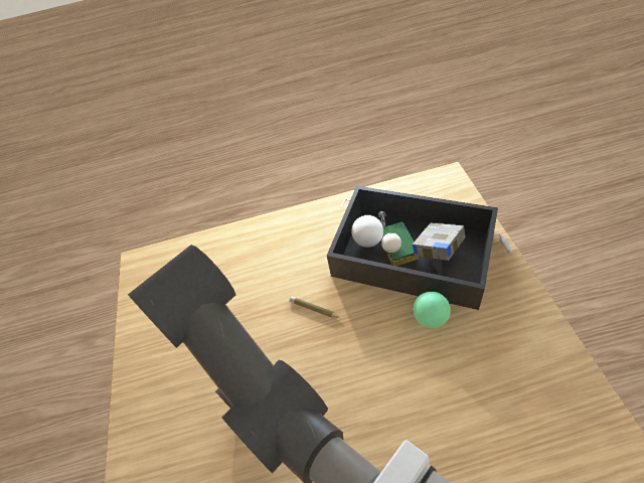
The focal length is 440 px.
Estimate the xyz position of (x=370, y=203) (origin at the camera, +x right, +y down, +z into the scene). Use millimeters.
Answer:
(111, -86, 1001)

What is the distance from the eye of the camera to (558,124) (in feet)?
7.680

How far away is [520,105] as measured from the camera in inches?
97.66

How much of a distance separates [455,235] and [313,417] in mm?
541

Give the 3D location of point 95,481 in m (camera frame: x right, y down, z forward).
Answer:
(-0.787, 0.833, 1.531)

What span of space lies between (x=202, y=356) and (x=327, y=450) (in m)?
0.153

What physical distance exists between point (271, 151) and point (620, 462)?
7.138 ft

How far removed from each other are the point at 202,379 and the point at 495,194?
67.55 inches

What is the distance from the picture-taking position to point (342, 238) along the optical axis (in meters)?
0.929

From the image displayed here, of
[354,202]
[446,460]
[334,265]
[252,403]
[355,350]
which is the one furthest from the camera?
[354,202]

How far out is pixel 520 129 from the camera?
2.357 metres

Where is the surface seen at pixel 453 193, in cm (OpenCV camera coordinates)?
(30.7, -11.2, 103.1)

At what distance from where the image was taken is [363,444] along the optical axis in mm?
719

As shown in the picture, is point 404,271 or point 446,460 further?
point 404,271

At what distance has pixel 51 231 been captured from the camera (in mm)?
2349

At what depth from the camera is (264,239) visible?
1.020m

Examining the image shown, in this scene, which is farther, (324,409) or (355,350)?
(355,350)

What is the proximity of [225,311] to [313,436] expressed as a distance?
153mm

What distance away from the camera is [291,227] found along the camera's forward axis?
103.2 cm

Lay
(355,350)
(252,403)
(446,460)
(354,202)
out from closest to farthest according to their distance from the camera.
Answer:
(252,403)
(446,460)
(355,350)
(354,202)

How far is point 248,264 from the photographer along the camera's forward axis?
0.983m

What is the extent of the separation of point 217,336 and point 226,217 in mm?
1844

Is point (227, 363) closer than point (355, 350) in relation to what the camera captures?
Yes
